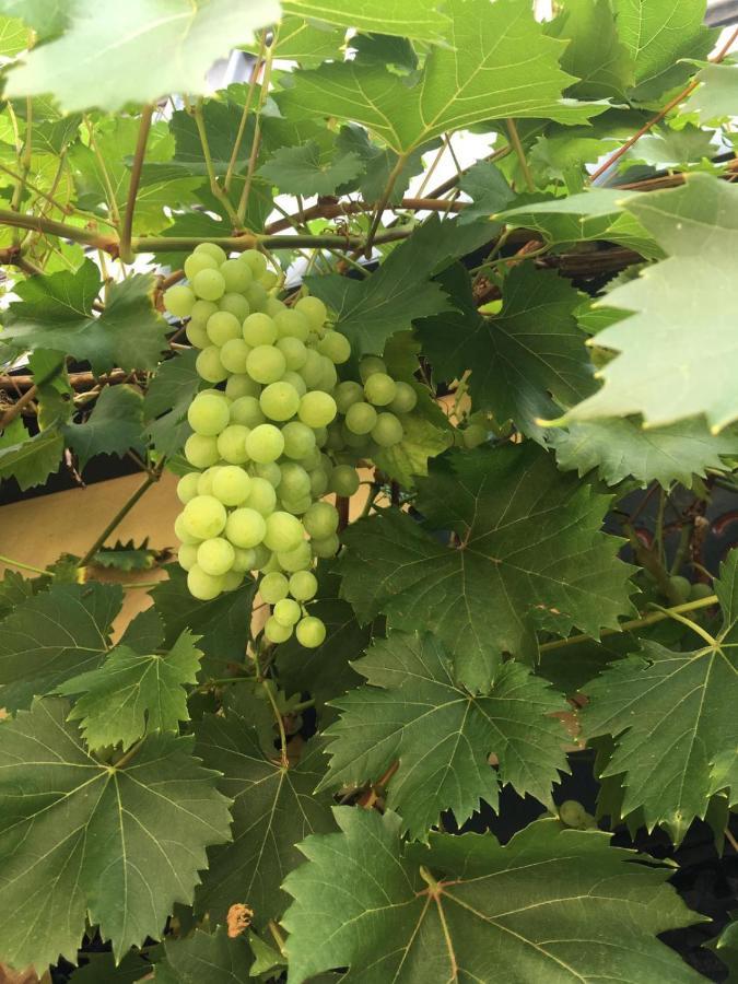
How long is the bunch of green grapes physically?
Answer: About 19.3 cm.
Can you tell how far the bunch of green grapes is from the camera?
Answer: About 48.7 cm.
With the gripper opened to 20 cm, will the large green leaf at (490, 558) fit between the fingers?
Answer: Yes.
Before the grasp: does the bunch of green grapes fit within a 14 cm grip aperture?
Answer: Yes.
